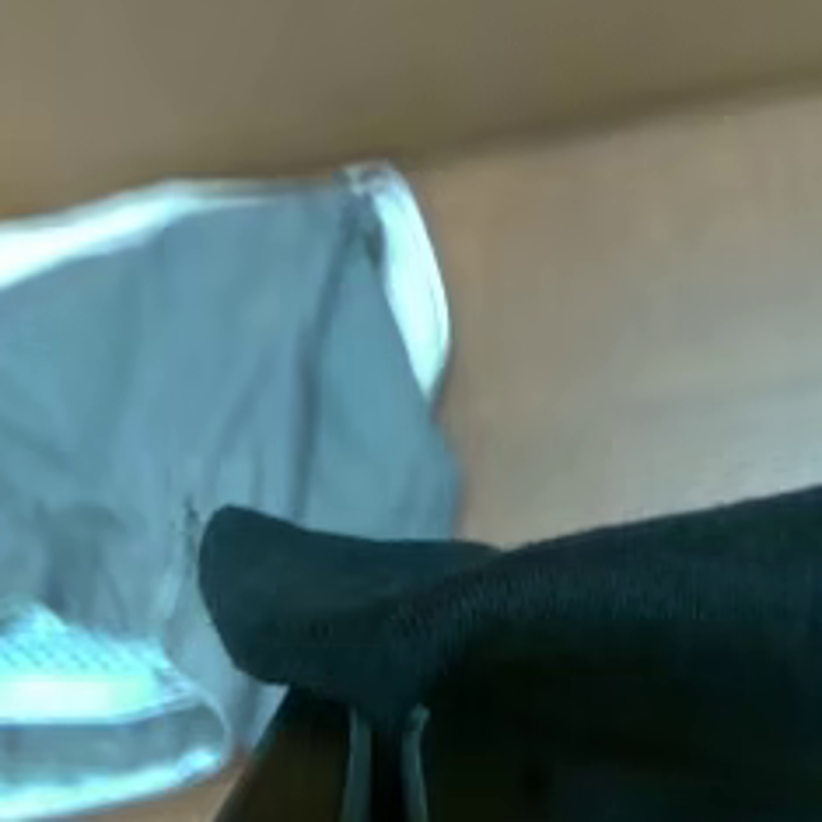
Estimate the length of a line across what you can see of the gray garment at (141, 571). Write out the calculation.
Actual size: about 23.4 cm
Opposite edges: (44, 275), (198, 743)
Apparent size = sqrt((198 - 44)^2 + (743 - 275)^2) = 493 px
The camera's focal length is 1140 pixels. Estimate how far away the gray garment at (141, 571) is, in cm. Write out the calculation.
Distance from the camera = focal length * actual size / apparent size = 1140 * 23.4 / 493 = 54.1 cm
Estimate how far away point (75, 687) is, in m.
0.49
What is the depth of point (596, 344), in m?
0.60
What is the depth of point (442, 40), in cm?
57.6
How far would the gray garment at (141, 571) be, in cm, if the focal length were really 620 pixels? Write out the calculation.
Distance from the camera = focal length * actual size / apparent size = 620 * 23.4 / 493 = 29.4 cm
